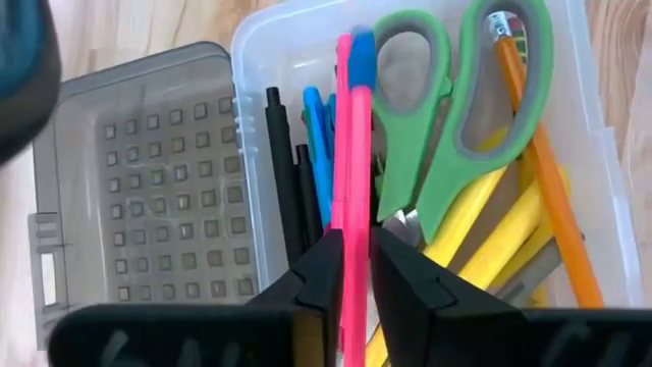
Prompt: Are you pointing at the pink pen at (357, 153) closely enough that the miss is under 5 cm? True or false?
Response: true

